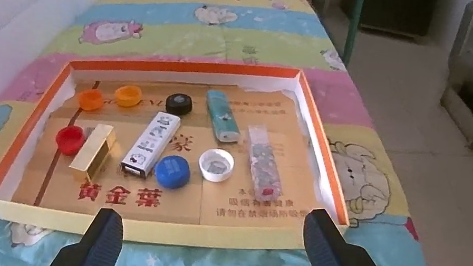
true width of the blue cap	3.1 cm
the orange-rimmed cardboard tray seen at x=32, y=187 / the blue cap seen at x=173, y=170 distance	13.8 cm
